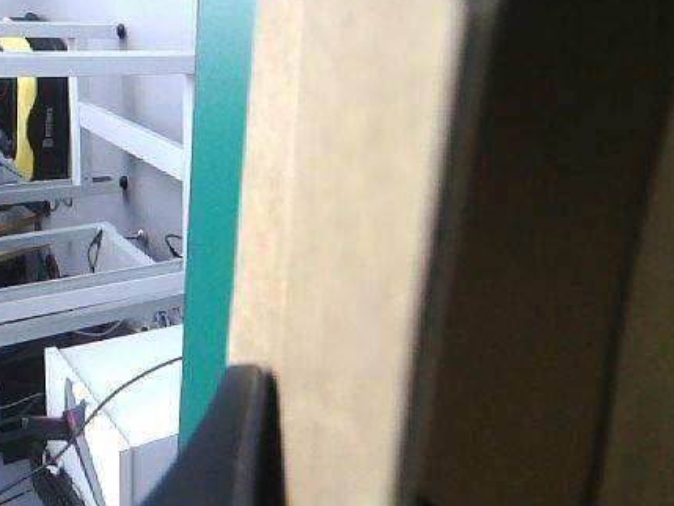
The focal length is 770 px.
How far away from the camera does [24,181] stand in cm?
265.8

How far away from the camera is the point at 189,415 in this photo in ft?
2.109

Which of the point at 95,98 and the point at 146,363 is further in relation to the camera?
the point at 95,98

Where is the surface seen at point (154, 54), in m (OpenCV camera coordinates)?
(-0.402, -0.440, 1.677)

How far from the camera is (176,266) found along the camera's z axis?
1.937 metres

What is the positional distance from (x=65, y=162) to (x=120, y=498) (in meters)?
1.640

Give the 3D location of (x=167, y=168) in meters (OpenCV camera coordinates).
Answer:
(-0.437, -0.217, 1.969)

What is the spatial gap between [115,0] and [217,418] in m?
2.409

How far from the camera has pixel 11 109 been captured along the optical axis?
2716 mm

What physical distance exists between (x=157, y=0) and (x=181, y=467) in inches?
84.46

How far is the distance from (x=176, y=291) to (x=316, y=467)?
1.851 m

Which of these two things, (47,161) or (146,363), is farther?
(47,161)

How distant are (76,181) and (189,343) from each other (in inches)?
82.67

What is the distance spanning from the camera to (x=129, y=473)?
1359 mm

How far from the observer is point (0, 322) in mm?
1686

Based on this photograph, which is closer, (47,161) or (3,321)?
(3,321)

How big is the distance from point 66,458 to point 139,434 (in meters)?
0.295

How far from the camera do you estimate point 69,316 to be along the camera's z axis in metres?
1.774

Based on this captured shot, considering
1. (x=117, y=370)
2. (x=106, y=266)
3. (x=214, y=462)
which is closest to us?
(x=214, y=462)

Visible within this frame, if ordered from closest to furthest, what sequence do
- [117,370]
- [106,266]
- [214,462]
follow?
[214,462], [117,370], [106,266]

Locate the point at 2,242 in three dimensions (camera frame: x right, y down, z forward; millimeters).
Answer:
(-1074, -32, 2432)

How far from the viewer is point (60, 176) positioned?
8.873ft

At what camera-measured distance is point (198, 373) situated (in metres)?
0.620
